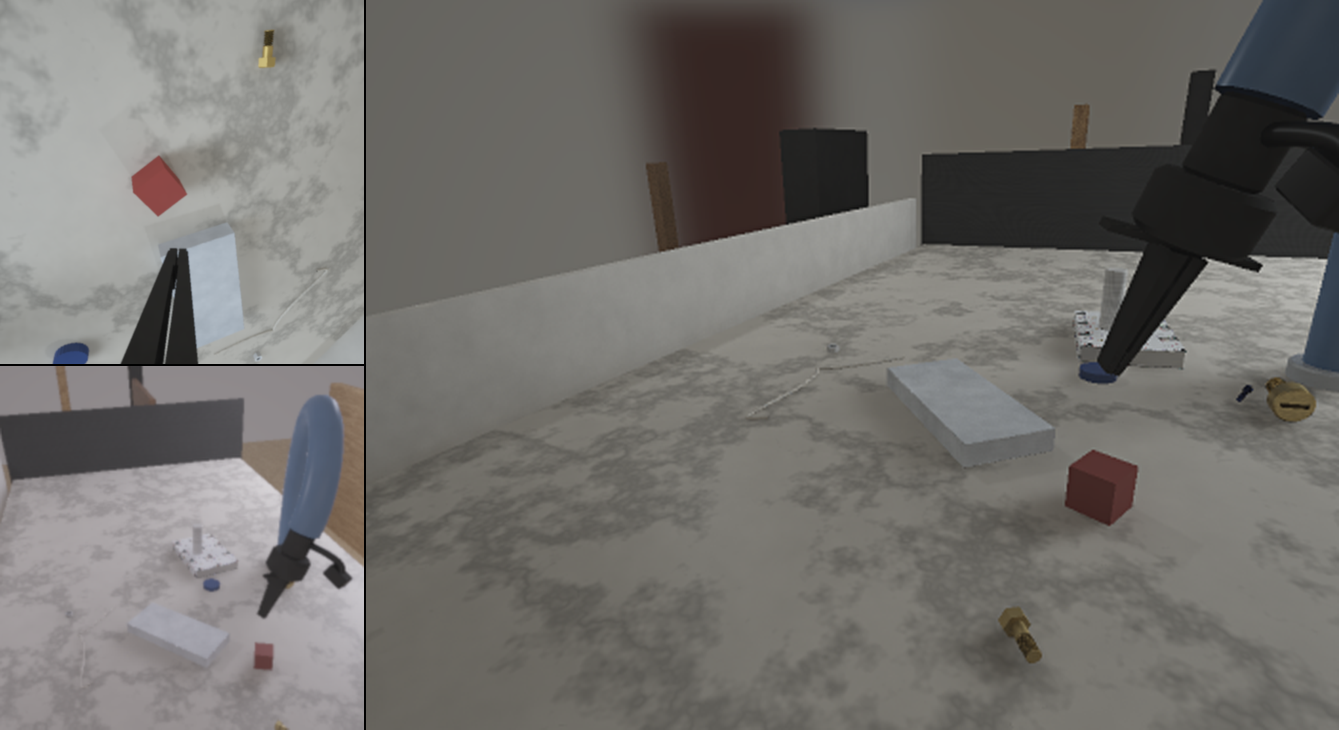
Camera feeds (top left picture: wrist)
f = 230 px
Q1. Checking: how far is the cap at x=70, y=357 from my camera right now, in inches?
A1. 13.3 in

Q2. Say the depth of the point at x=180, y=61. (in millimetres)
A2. 221 mm

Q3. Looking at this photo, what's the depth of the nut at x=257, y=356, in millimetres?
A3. 480 mm

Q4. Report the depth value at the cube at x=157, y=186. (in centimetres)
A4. 22.7 cm

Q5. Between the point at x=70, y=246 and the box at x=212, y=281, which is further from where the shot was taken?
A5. the box at x=212, y=281

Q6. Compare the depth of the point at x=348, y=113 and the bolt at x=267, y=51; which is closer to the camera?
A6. the bolt at x=267, y=51

